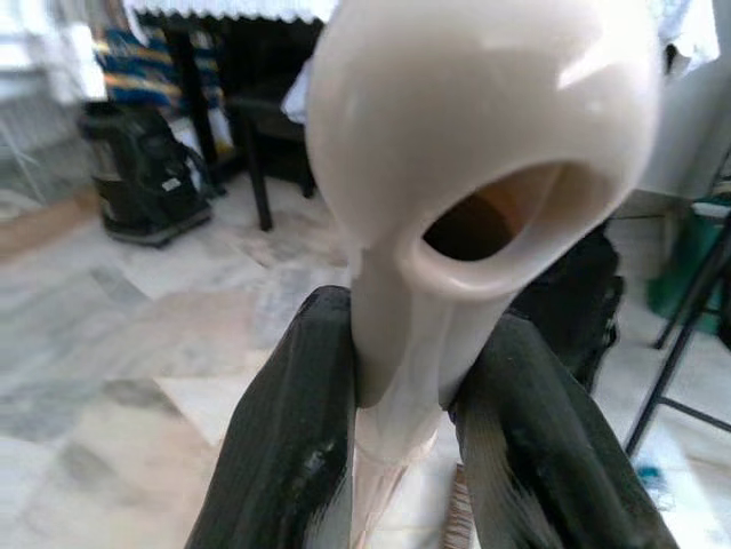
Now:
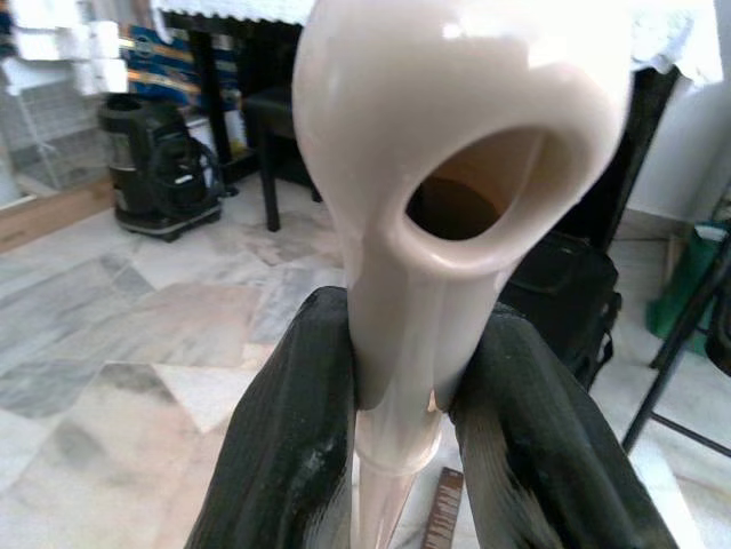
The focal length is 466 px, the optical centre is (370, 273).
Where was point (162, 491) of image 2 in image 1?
[176, 508]
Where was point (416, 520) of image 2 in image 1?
[433, 520]
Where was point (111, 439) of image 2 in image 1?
[119, 458]
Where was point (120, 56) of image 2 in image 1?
[96, 62]
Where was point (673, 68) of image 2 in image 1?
[669, 47]
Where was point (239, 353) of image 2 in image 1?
[242, 361]
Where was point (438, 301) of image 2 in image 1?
moved
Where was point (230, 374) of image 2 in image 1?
[234, 383]
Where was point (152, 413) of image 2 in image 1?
[159, 428]
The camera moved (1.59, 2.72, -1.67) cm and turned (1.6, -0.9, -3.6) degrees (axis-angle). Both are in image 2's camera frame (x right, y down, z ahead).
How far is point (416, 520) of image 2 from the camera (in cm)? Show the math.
Match in image 1: (433, 520)
Lens distortion: small
With the camera's turn undone = (433, 520) rotated by (-1.6, 0.9, 3.6) degrees = (425, 541)
Shift in y = 541 − 520 = 21 px
Pixels from centre = 541 − 273 = 268 px
Depth = (focal length × move down − pixels from centre × move ahead) ÷ shift = (466 × 2.72 − 268 × (-1.67)) ÷ 21 = (1267.52 − (-447.56)) ÷ 21 = 1715.08 ÷ 21 = 81.7 cm
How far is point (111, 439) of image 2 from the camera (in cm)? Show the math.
Match in image 1: (119, 458)
Lens distortion: small
With the camera's turn undone = (119, 458) rotated by (-1.6, 0.9, 3.6) degrees = (114, 456)
Shift in y = 456 − 439 = 17 px
Pixels from centre = 456 − 273 = 183 px
Depth = (focal length × move down − pixels from centre × move ahead) ÷ shift = (466 × 2.72 − 183 × (-1.67)) ÷ 17 = (1267.52 − (-305.61)) ÷ 17 = 1573.13 ÷ 17 = 92.5 cm
